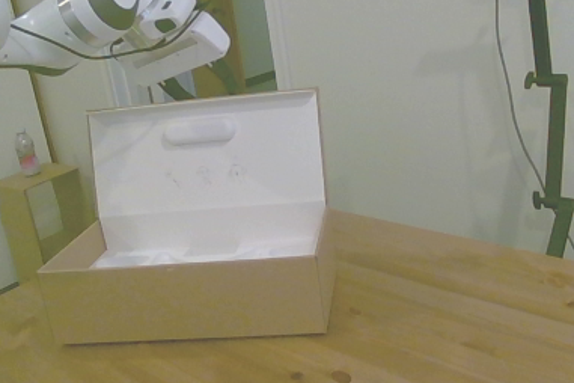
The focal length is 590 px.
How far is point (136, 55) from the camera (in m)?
0.961
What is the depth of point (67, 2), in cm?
77.7
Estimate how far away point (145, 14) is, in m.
0.883
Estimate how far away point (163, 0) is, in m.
0.912
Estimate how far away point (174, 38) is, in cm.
90.5
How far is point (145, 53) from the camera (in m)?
0.955
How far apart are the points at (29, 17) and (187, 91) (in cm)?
29.1
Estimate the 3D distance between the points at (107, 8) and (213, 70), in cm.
22.0
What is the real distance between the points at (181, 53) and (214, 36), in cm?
7.1
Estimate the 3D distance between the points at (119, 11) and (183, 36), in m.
0.135
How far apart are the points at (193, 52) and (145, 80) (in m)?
0.127
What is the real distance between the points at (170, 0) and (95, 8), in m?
0.156
